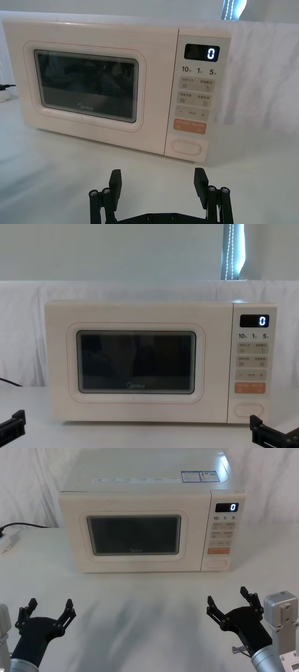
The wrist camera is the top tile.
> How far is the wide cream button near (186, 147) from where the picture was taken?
35.4 cm
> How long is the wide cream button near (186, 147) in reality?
5.7 cm
